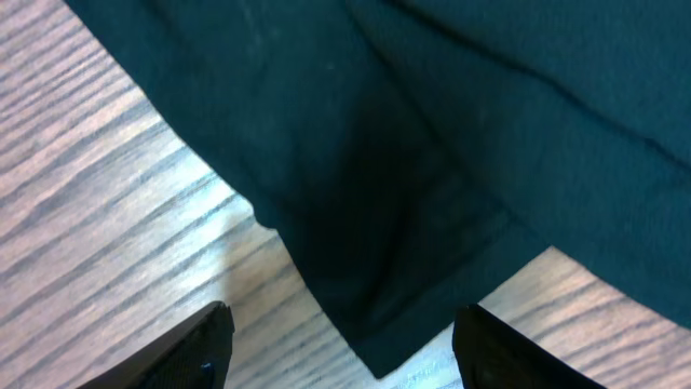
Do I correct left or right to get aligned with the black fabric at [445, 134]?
right
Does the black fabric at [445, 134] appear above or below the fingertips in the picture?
above
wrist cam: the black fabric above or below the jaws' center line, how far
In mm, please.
41 mm up
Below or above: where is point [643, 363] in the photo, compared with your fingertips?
below
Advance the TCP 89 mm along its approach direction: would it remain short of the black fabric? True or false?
false
